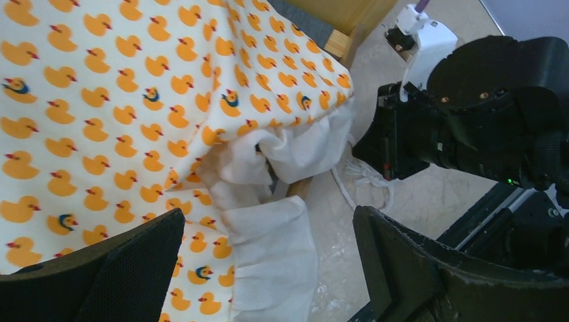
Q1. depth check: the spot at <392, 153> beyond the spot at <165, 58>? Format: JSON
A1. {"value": true}

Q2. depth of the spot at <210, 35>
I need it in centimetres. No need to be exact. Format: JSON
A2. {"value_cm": 19}

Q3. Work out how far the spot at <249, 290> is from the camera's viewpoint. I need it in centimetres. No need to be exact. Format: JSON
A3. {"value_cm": 22}

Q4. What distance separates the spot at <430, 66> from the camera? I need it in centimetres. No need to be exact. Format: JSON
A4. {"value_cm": 27}

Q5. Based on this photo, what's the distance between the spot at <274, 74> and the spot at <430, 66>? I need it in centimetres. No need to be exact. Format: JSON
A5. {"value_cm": 15}

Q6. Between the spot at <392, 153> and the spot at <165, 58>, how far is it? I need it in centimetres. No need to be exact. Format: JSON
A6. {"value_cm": 22}

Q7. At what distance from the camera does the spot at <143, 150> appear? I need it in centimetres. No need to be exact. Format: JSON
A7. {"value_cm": 22}

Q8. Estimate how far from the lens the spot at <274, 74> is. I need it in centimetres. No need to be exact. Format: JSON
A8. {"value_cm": 23}

